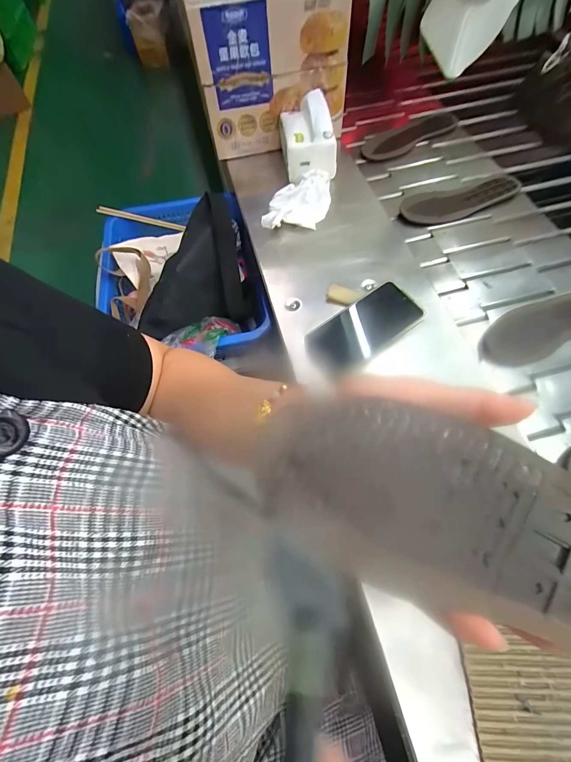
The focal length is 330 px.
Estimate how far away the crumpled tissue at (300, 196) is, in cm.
58.1
